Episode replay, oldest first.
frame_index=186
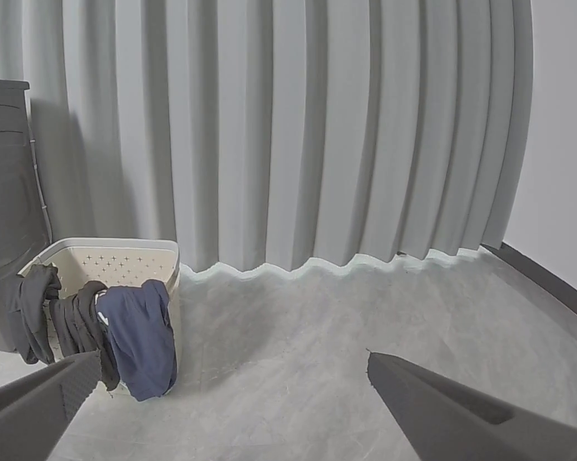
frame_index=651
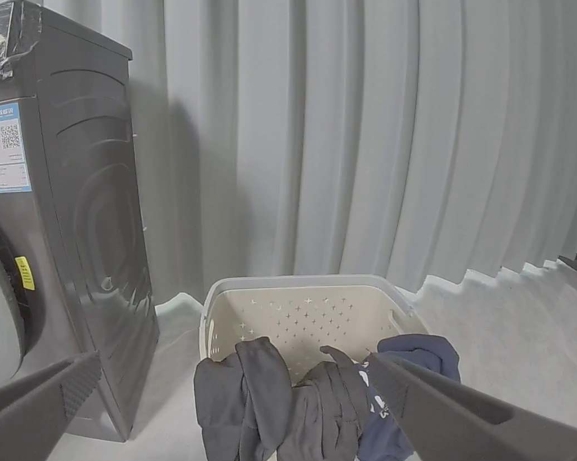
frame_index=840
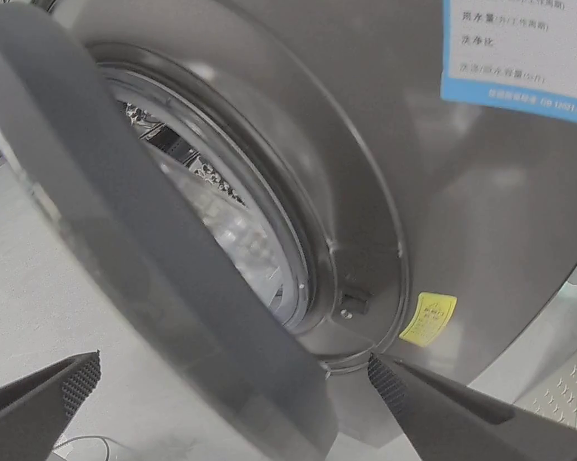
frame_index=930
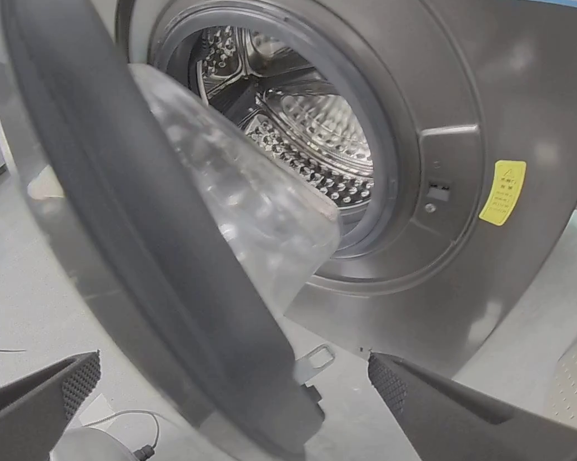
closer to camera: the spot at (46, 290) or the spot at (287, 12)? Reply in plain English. Looks like the spot at (287, 12).
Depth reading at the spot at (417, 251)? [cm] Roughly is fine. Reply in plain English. Its depth is about 25 cm.
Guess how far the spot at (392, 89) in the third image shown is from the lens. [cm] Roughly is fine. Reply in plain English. I'd estimate 8 cm.
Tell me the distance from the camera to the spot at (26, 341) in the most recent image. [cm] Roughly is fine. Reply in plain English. About 72 cm.
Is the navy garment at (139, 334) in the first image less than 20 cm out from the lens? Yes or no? no
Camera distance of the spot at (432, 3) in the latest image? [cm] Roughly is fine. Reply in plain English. 12 cm, roughly.
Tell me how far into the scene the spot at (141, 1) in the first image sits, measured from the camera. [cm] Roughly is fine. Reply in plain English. Roughly 71 cm.
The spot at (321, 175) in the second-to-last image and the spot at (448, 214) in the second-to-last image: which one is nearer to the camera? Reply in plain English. I'd say the spot at (448, 214) in the second-to-last image.
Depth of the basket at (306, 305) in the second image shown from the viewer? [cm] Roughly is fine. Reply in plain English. I'd estimate 62 cm.
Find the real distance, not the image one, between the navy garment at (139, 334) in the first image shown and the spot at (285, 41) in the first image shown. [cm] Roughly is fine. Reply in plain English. About 103 cm, straight-line.
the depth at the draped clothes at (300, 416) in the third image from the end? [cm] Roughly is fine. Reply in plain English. Somewhere near 35 cm.
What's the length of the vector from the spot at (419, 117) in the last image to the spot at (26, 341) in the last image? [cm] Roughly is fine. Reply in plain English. They're about 121 cm apart.
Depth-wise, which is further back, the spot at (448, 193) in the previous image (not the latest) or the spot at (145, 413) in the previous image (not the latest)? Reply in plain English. The spot at (145, 413) in the previous image (not the latest), by depth.
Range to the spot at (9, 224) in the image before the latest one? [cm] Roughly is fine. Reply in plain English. 118 cm or so.
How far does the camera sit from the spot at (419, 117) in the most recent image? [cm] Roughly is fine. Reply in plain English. It's roughly 18 cm from the lens.
